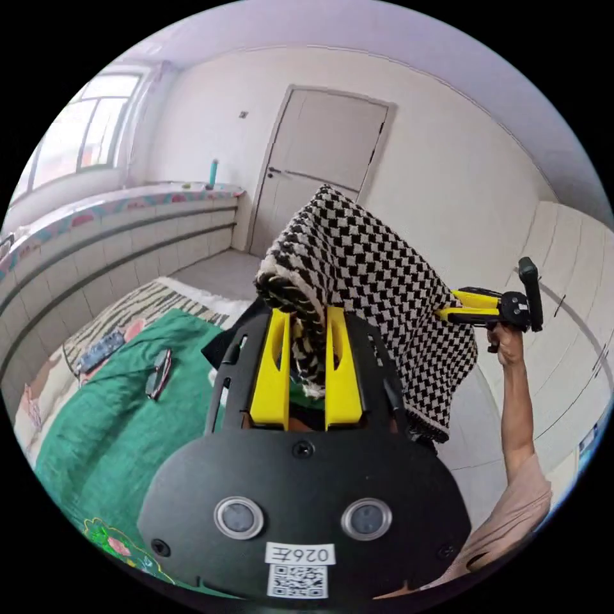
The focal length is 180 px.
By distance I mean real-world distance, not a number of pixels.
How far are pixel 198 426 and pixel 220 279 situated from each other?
1.417 meters

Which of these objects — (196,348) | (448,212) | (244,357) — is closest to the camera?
(244,357)

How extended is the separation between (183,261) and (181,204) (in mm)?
522

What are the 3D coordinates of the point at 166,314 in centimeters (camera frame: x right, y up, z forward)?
(-46.6, -1.2, 47.6)

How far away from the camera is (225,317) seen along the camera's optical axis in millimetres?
550

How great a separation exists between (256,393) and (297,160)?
2143 millimetres

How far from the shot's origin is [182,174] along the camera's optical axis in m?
1.659

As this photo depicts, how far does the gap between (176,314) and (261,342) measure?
0.574 meters

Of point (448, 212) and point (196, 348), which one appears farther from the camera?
point (448, 212)

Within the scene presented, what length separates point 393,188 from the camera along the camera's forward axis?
4.868 feet

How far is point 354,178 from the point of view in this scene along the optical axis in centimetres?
149.7

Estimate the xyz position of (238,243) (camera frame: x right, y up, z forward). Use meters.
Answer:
(-0.872, 0.830, 2.017)

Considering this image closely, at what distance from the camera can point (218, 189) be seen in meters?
1.436

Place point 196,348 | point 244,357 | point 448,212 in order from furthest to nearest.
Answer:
point 448,212, point 196,348, point 244,357

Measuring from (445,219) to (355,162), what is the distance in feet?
3.722

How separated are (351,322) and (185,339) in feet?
1.707

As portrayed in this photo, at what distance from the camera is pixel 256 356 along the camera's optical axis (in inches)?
3.27

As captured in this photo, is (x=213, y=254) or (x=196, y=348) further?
(x=213, y=254)

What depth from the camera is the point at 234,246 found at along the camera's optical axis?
2.041 meters

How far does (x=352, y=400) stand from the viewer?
0.068m

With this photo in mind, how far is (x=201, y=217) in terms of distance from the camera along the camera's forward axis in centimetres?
139.1

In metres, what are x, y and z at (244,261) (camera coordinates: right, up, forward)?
(-0.723, 0.545, 1.872)
